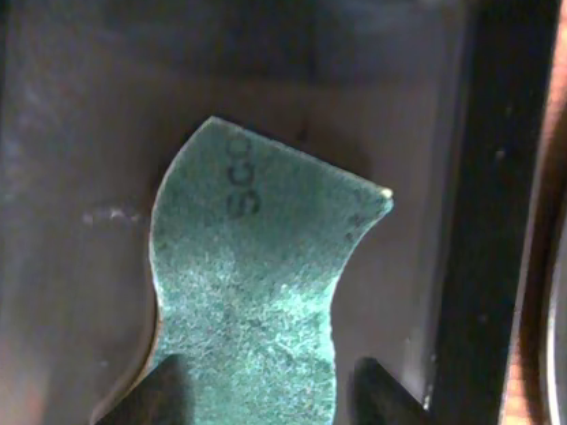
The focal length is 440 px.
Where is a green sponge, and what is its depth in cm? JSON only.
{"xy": [265, 215], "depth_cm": 14.1}
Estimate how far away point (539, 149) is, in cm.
14.2
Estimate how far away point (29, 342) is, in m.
0.156
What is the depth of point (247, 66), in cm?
16.3
